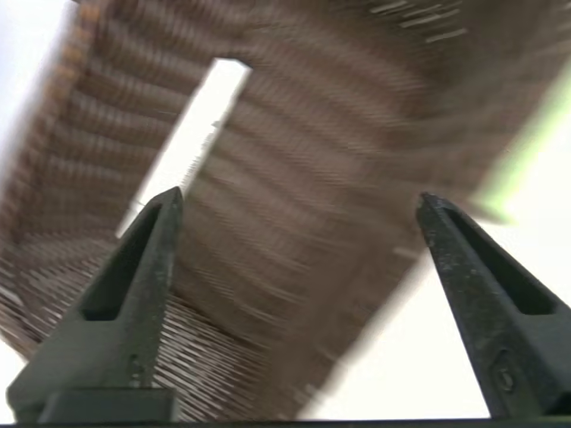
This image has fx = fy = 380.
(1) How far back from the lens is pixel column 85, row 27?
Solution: 18.3 cm
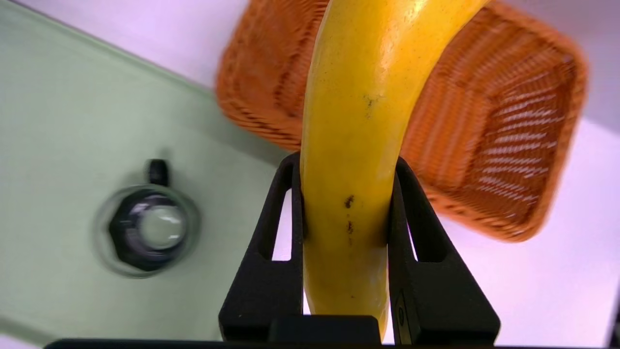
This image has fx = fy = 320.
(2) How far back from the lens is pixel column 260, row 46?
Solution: 27.6 cm
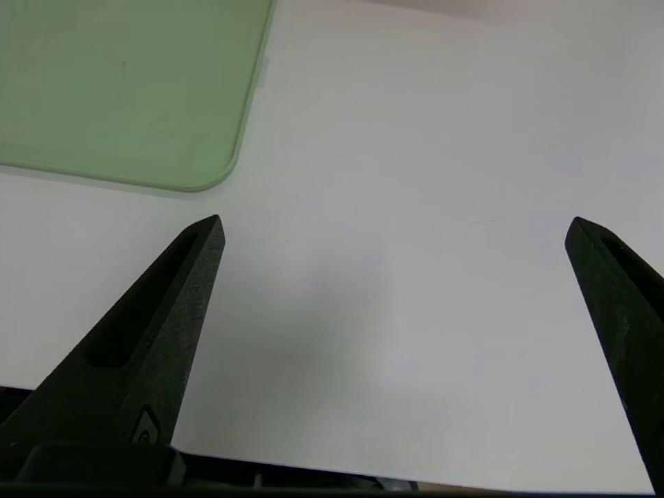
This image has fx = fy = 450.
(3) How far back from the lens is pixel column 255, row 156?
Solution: 34.5 cm
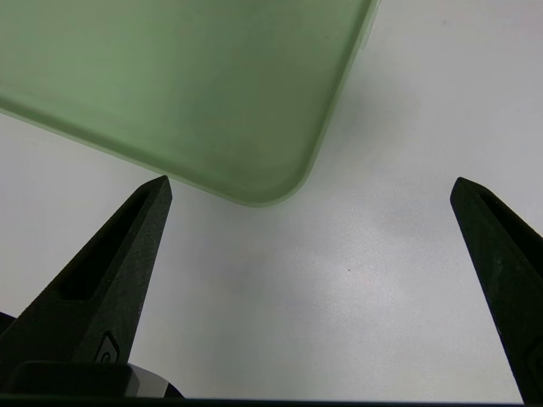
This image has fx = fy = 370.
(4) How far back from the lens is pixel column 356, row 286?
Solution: 24.0 cm
